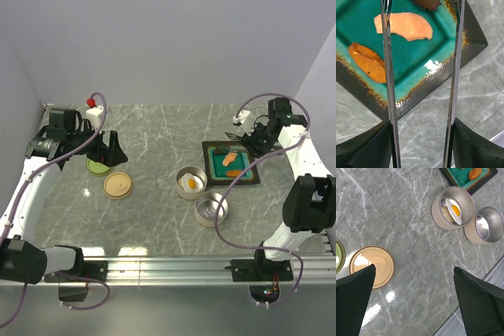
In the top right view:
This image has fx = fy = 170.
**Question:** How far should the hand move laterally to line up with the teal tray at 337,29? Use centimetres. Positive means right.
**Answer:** -11

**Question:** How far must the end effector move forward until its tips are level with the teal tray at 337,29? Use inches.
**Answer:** 5

